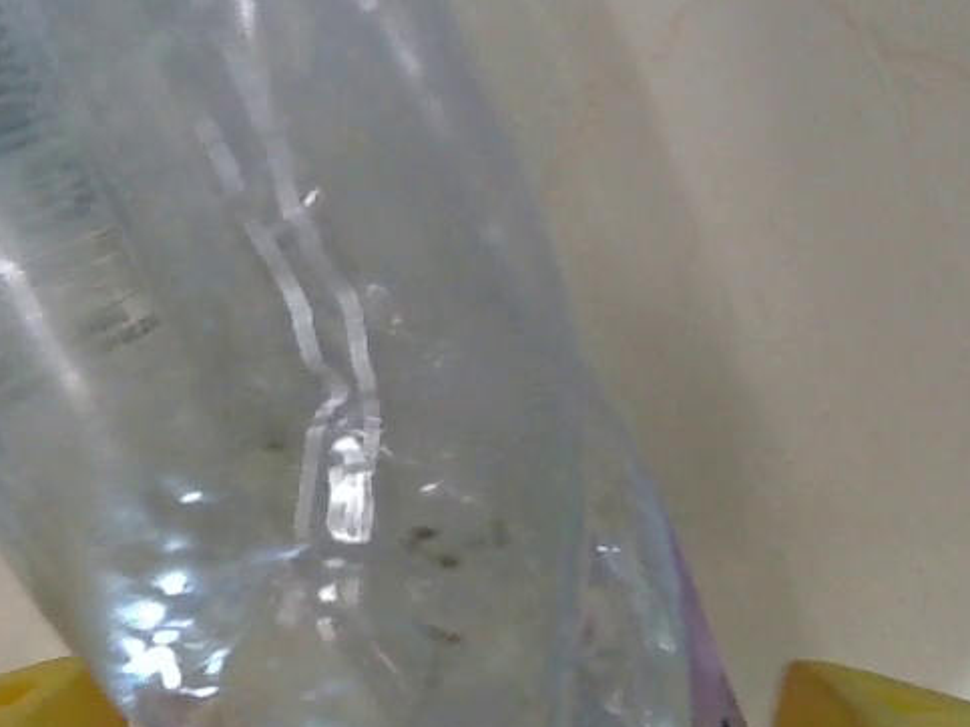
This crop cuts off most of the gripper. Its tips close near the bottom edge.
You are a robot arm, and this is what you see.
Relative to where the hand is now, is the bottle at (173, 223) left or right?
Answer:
Left
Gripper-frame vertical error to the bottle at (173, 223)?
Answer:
5.0 centimeters up
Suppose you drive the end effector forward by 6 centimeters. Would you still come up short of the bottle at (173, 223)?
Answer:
No
